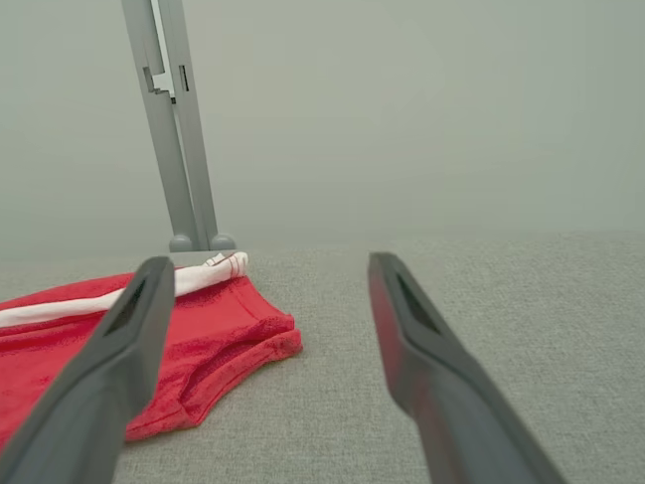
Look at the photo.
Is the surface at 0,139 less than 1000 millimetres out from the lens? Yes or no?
yes

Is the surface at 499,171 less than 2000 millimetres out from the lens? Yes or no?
yes

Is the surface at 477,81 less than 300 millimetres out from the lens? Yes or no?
no

